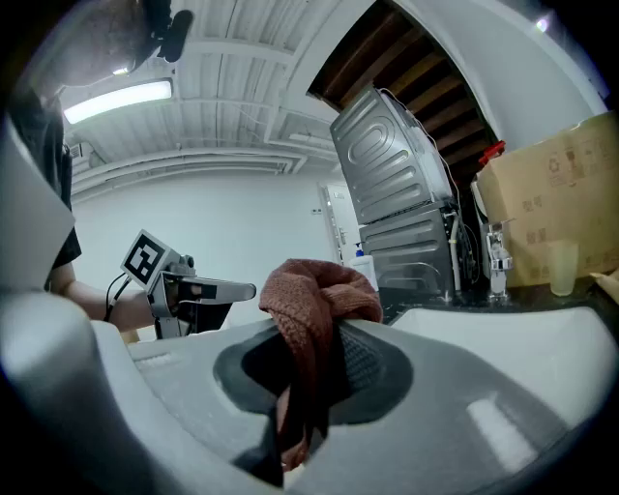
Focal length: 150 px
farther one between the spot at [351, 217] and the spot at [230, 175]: the spot at [351, 217]
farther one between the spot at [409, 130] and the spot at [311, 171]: the spot at [311, 171]
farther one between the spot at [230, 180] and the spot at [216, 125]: the spot at [230, 180]
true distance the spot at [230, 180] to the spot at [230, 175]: 0.09 metres
